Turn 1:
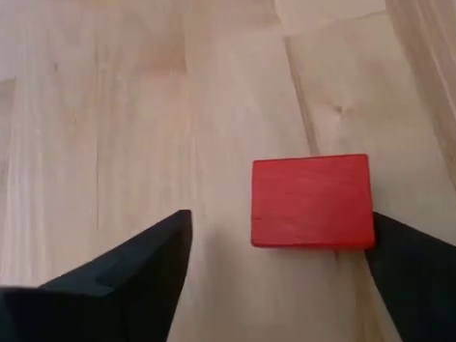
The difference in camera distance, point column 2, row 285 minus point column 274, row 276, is 2.5 cm.
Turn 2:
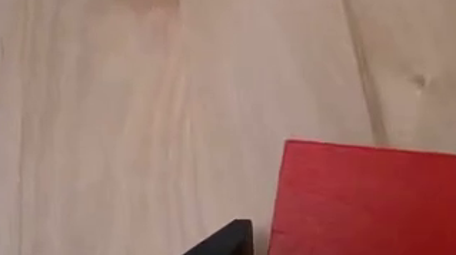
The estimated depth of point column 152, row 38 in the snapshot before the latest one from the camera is 16.0 cm.
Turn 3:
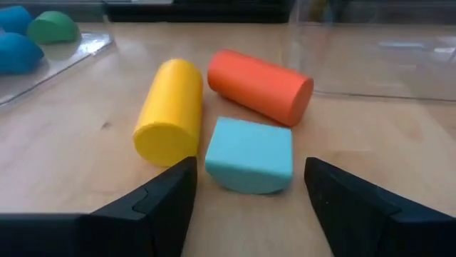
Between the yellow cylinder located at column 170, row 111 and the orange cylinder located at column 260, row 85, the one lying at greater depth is the orange cylinder.
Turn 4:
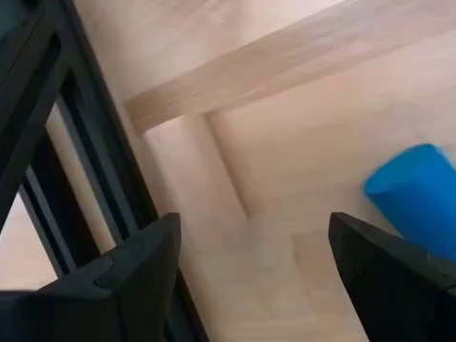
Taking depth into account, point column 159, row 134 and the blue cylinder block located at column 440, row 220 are 13.9 cm apart.
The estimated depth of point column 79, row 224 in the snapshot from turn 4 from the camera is 20.9 cm.
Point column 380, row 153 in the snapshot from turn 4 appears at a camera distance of 14.0 cm.
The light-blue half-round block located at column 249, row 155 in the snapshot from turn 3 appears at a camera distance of 9.9 cm.
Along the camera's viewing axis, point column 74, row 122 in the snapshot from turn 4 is 17.2 cm out.
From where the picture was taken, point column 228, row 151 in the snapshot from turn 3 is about 10.0 cm away.
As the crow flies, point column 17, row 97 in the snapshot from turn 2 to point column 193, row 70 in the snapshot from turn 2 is 5.0 cm.
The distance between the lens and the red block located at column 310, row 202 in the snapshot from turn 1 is 9.2 cm.
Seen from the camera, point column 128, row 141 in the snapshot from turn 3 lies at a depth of 13.3 cm.
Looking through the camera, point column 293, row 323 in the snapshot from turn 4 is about 18.0 cm away.
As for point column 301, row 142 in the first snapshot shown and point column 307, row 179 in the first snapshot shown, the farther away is point column 301, row 142 in the first snapshot shown.
